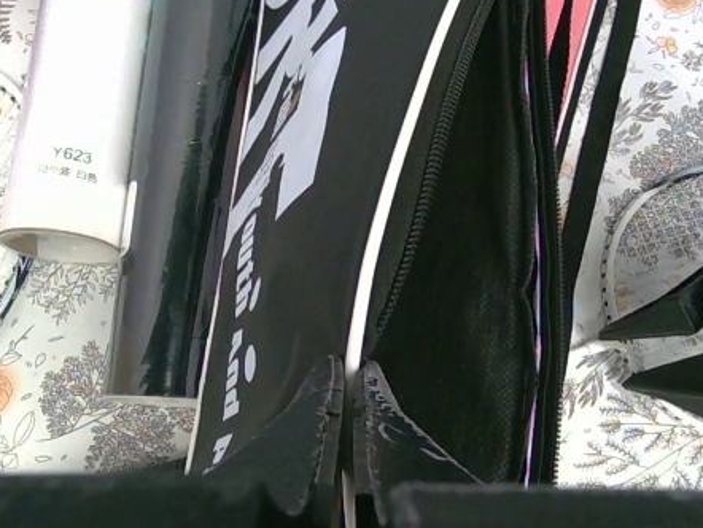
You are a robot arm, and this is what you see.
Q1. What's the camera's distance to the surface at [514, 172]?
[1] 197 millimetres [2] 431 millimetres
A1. 1

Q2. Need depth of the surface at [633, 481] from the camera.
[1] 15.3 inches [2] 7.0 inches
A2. 1

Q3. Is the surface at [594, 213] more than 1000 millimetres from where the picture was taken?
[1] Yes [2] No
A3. 2

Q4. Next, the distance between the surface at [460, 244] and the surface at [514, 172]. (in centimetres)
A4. 2.8 centimetres

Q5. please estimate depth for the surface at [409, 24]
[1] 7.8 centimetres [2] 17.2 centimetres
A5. 2

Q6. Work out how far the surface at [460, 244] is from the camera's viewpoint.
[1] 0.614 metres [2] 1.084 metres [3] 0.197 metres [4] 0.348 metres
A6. 3

